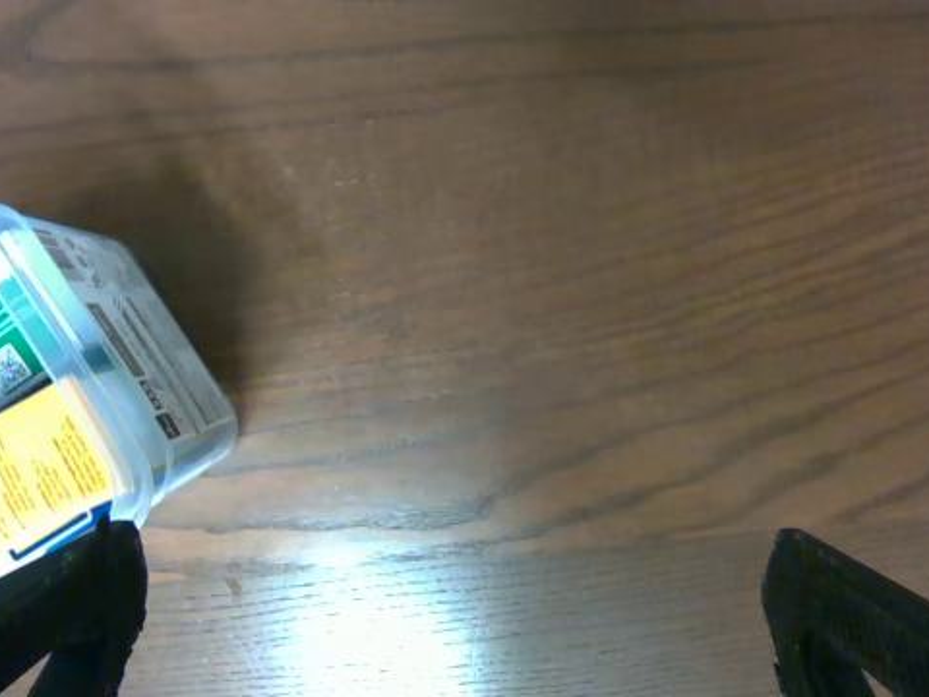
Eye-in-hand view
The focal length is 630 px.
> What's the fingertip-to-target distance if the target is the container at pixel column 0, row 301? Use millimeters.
177 millimeters in a straight line.
